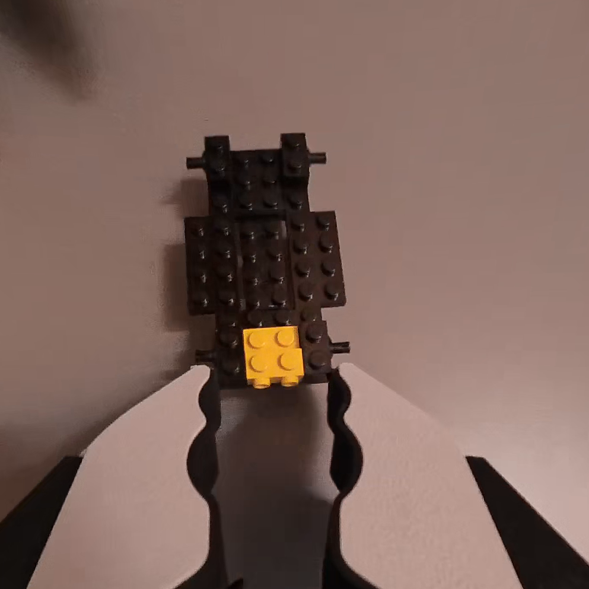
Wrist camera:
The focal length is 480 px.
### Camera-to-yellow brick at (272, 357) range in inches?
5.2 in

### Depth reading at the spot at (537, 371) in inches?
6.6 in

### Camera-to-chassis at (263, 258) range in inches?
6.0 in

